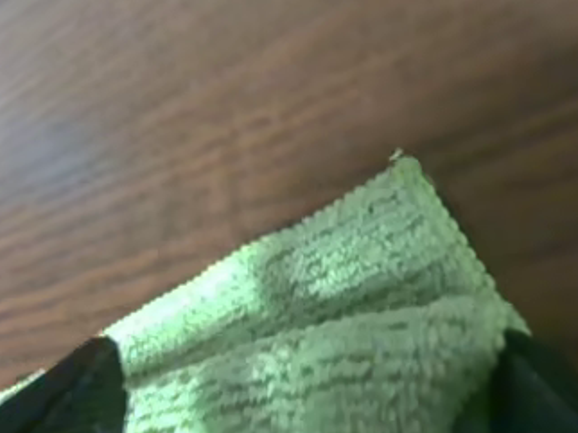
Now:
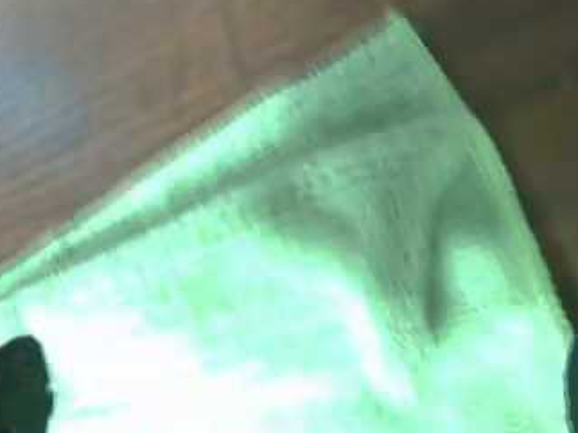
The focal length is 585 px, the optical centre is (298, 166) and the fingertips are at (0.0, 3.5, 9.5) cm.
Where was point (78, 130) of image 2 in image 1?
[52, 263]
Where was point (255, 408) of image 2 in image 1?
out of view
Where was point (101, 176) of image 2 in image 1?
[64, 327]
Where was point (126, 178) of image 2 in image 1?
[88, 334]
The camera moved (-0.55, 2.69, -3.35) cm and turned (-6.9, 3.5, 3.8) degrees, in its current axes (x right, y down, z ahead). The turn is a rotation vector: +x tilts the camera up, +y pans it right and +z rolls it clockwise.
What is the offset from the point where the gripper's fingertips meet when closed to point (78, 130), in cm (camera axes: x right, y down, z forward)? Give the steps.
Same point in image 1: (52, 263)
Lens distortion: small
Without the rotation = (52, 263) rotated by (6.9, -3.5, -3.8) degrees = (18, 211)
Disparity in y = 211 - 130 = 81 px
Pixels from centre = 211 - 166 = 45 px
Depth = (focal length * move down - pixels from centre * move ahead) / disparity = (585 * 2.69 - 45 * (-3.35)) / 81 = (1573.65 - (-150.75)) / 81 = 1724.4 / 81 = 21.3 cm
Right of the camera = (x - centre x) * depth / focal length = (78 - 298) * 21.3 / 585 = -8.0 cm
Down from the camera = (y - centre y) * depth / focal length = (130 - 166) * 21.3 / 585 = -1.3 cm
From the fingertips = (right, down, depth) - fingertips = (-8.0, -1.3, 21.3) - (0.0, 3.5, 9.5) = (-8.0, -4.8, 11.8) cm
Between the fingers? no
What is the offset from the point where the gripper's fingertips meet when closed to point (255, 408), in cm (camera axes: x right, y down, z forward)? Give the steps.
Same point in image 1: out of view, so can't triangulate
Depth ~ 16.3 cm
Right of the camera = (x - centre x) * depth / focal length = (255 - 298) * 16.3 / 585 = -1.2 cm
Down from the camera = (y - centre y) * depth / focal length = (408 - 166) * 16.3 / 585 = 6.7 cm
From the fingertips = (right, down, depth) - fingertips = (-1.2, 6.7, 16.3) - (0.0, 3.5, 9.5) = (-1.2, 3.2, 6.8) cm
Between the fingers? no
